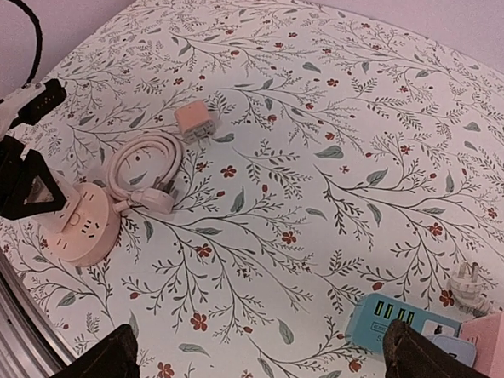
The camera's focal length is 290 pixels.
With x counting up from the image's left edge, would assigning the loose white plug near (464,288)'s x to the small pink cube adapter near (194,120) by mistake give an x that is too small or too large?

too large

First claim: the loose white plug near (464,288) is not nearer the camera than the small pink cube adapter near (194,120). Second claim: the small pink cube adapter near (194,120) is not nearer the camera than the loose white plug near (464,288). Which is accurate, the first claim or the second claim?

the second claim

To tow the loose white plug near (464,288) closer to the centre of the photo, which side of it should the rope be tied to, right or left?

left

